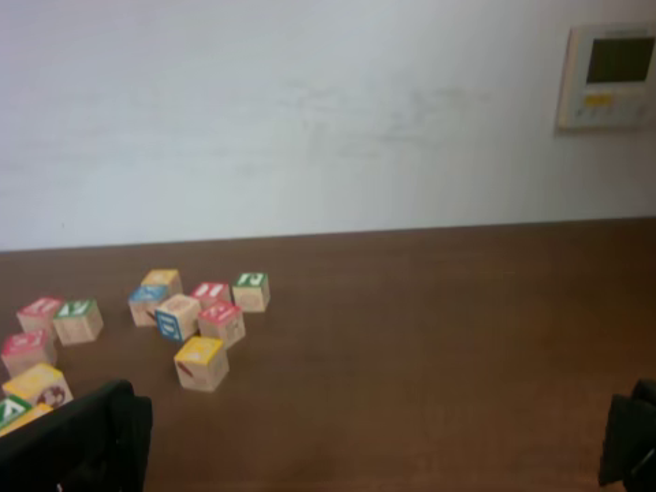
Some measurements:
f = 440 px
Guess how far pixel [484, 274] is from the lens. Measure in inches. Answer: 20.5 inches.
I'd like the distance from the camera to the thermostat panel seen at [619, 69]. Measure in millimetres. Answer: 544 millimetres.
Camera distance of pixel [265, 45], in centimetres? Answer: 54.2 centimetres.
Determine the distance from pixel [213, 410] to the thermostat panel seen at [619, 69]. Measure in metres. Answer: 0.617 metres.
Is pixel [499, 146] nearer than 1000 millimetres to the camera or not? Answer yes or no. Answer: Yes.
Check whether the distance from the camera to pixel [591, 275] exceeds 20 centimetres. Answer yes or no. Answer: Yes.
